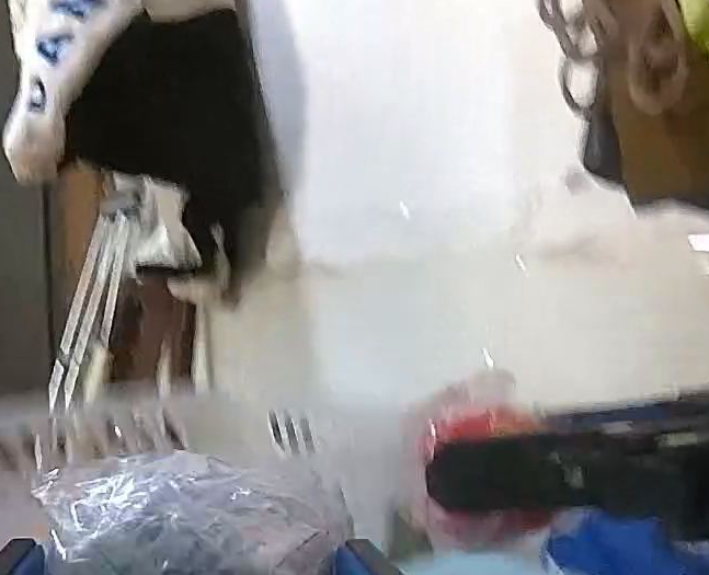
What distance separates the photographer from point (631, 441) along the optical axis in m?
0.153

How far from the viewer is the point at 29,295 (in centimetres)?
264.1

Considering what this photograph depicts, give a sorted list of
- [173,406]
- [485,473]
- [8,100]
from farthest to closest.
[8,100] → [173,406] → [485,473]

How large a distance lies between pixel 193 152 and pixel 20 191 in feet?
4.945

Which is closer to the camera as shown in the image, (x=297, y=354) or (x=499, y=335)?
(x=499, y=335)

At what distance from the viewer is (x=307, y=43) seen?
1384 mm

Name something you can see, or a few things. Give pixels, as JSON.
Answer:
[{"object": "clear-wrapped packet", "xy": [195, 571]}]

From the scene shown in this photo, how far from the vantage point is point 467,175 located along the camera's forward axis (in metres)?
1.097

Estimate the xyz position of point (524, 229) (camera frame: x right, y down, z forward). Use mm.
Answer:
(216, -75, 1020)

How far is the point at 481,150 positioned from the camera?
3.527 ft

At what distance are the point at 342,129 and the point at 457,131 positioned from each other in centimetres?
26.7

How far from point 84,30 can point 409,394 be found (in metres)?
0.758

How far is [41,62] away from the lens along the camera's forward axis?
1201 millimetres

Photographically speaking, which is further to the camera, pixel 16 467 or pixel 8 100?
pixel 8 100

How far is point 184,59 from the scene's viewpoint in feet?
4.699

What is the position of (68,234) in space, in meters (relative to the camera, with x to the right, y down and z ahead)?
(-0.974, -0.192, 2.685)

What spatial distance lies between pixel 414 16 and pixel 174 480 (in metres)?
1.109

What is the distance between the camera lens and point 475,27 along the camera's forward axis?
3.503 feet
